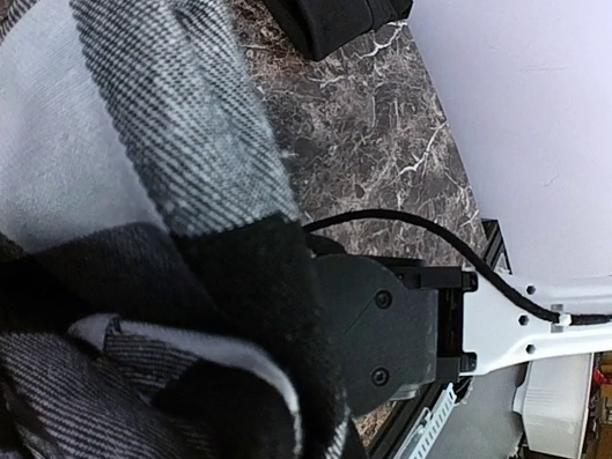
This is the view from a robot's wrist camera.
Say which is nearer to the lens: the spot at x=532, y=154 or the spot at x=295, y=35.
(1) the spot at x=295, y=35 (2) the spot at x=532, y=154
1
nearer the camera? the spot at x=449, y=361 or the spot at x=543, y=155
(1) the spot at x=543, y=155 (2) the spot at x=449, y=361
2
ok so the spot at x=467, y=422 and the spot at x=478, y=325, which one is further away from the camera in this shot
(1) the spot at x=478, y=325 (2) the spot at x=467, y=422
2
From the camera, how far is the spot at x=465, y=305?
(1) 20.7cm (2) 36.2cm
1
